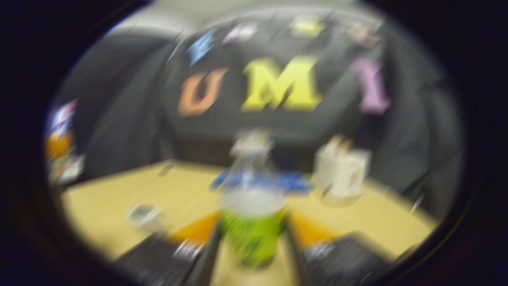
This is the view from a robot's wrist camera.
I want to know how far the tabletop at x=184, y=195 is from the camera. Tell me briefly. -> Roughly 38.2 centimetres.
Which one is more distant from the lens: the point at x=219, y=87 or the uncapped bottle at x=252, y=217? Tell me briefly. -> That would be the point at x=219, y=87.
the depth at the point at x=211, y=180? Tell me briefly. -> Around 55.2 centimetres.
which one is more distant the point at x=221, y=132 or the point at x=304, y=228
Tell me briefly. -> My answer is the point at x=221, y=132.
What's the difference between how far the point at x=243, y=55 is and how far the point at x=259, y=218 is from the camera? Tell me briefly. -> Estimated 61.2 centimetres.
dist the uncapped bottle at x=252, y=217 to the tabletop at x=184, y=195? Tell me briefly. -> Roughly 38.7 centimetres in a straight line.
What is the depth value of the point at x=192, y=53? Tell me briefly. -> Maybe 85.7 centimetres.
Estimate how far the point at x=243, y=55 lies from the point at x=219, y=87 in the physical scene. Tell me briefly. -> Around 28.3 centimetres, point to point.
